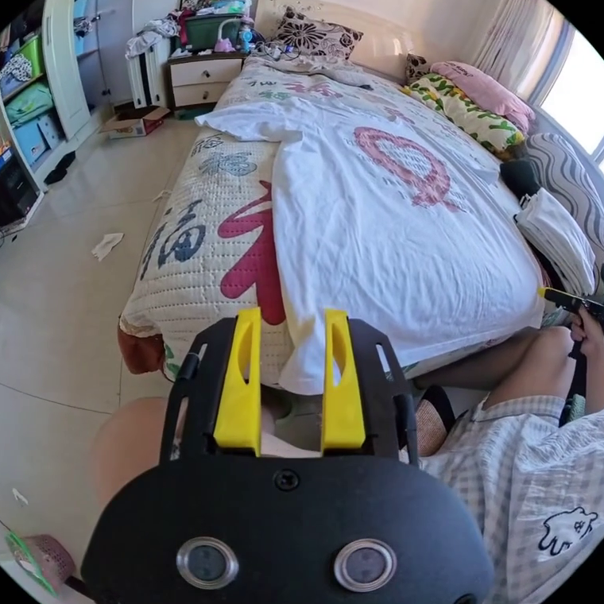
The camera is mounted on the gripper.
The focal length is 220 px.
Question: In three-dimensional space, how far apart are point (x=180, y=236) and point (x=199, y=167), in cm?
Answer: approximately 14.7 cm

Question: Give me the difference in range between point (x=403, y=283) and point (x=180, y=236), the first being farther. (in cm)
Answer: approximately 3.5 cm

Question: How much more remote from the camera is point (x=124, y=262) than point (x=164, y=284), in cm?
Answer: approximately 47.2 cm

